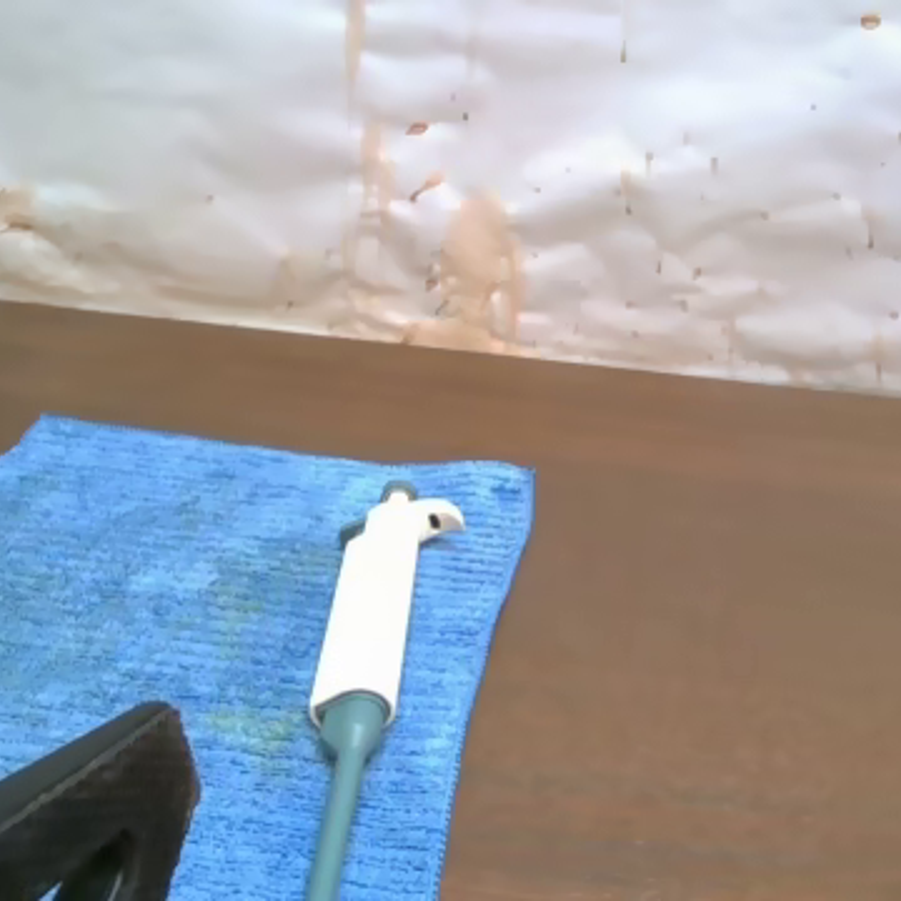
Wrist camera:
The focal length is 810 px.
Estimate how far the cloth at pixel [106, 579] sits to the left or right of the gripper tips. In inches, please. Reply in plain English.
In the left-right direction, the cloth at pixel [106, 579] is displaced from the claw by 8.8 in left.
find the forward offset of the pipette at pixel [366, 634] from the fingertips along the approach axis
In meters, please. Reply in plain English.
The gripper's remaining advance to be level with the pipette at pixel [366, 634] is 0.183 m.
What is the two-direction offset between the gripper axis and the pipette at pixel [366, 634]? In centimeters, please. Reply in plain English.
The sideways and vertical offset from the gripper's axis to the pipette at pixel [366, 634] is 9.1 cm left and 13.6 cm down.
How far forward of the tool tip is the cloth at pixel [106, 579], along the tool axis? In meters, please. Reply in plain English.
Looking down the gripper's axis, the fingertips are behind the cloth at pixel [106, 579] by 0.217 m.
